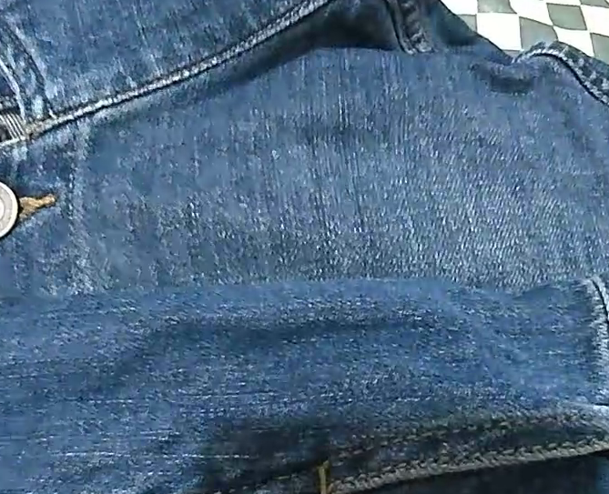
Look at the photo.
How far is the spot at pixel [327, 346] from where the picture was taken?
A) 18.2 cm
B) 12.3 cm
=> B
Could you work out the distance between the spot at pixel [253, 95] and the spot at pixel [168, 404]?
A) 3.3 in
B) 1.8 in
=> A
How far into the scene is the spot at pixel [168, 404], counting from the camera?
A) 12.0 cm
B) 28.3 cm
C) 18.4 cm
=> A
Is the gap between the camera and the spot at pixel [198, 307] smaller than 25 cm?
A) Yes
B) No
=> A
